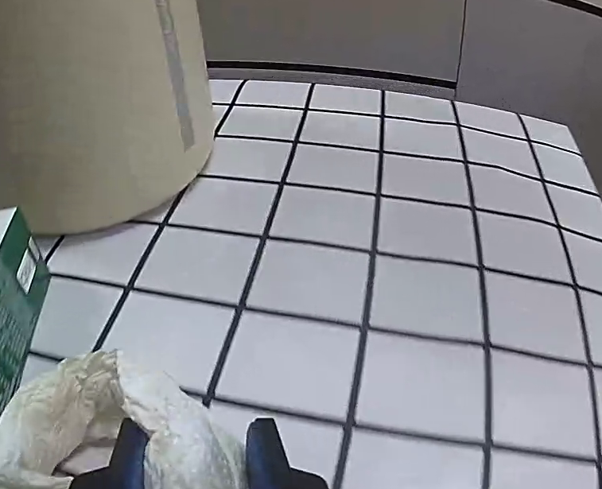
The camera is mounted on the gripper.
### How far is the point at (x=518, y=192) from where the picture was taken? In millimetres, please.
229

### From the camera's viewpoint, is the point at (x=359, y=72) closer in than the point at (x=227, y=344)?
no

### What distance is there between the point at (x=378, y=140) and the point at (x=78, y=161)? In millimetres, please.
154

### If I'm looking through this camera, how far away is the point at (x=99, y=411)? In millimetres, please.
111

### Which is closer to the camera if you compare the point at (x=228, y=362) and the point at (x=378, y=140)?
point at (x=228, y=362)

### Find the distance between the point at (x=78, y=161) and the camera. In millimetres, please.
174

